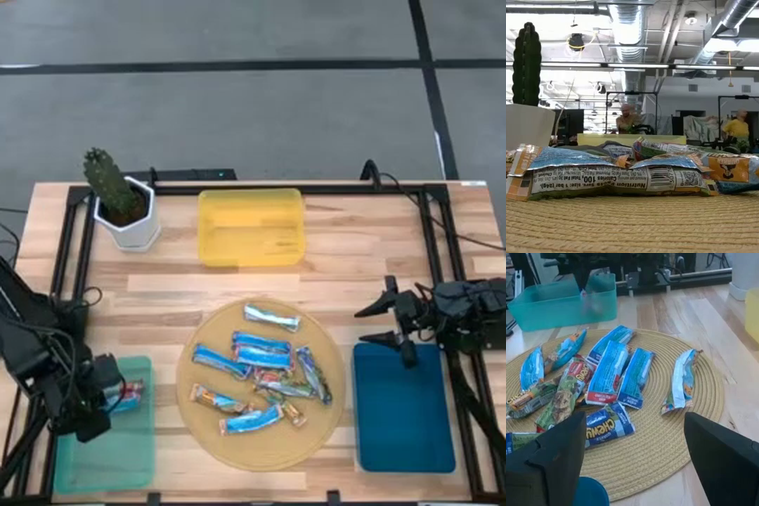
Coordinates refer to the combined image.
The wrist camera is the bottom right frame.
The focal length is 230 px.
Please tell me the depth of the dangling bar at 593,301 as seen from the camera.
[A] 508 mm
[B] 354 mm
[A] 508 mm
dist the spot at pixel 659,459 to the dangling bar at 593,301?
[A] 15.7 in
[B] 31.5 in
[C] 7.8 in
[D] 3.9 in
[A] 15.7 in
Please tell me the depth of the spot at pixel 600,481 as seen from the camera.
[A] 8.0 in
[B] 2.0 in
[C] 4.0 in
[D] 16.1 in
[A] 8.0 in
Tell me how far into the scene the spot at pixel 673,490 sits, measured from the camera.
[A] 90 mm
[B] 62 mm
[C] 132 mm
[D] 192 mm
[D] 192 mm
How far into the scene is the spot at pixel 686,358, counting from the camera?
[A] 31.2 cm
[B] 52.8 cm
[A] 31.2 cm
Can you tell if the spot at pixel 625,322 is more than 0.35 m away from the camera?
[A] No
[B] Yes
[B] Yes
